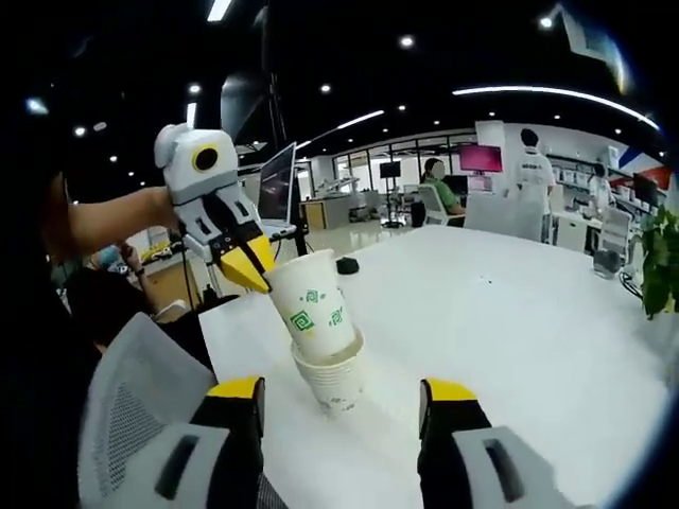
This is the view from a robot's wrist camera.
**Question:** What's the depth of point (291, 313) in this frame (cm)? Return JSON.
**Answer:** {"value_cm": 18.3}

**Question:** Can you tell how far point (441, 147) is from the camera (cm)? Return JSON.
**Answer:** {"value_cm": 436.0}

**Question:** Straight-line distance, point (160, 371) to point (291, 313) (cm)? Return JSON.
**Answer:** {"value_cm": 22.4}

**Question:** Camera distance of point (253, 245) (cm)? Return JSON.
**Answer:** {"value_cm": 18.9}

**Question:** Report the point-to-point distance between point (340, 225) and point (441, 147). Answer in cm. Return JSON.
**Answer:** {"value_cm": 320.3}

